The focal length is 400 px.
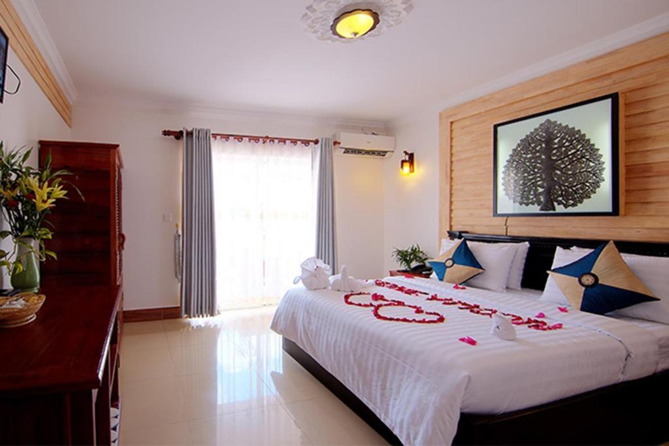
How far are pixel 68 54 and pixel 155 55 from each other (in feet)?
2.36

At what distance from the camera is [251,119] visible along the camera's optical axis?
204 inches

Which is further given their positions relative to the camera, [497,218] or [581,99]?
[497,218]

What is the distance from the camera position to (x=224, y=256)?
5.02 metres

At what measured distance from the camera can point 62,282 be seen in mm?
3248

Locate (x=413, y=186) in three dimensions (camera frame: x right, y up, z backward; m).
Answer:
(1.04, 0.48, -5.24)

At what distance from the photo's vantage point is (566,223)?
335 centimetres

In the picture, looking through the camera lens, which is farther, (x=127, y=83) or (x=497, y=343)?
(x=127, y=83)

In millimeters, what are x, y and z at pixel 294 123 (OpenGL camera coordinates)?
(-541, 1368, -5426)

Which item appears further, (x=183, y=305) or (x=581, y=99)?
(x=183, y=305)

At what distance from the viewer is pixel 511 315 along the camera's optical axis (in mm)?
2502

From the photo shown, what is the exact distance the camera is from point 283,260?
533 centimetres

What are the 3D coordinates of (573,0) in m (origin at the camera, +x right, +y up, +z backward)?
(1.49, 1.39, -2.48)

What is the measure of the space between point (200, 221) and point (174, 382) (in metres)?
2.18

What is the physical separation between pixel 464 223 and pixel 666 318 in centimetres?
216

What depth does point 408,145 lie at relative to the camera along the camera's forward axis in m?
5.36

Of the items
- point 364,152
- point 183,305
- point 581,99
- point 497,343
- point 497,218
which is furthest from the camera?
point 364,152

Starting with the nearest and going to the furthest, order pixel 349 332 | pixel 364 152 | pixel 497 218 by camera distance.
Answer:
1. pixel 349 332
2. pixel 497 218
3. pixel 364 152

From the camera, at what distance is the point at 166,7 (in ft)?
8.42

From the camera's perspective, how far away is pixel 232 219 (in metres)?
5.06

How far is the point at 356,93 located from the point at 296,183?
60.5 inches

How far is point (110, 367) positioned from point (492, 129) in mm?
3812

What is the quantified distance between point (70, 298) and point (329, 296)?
1.70m
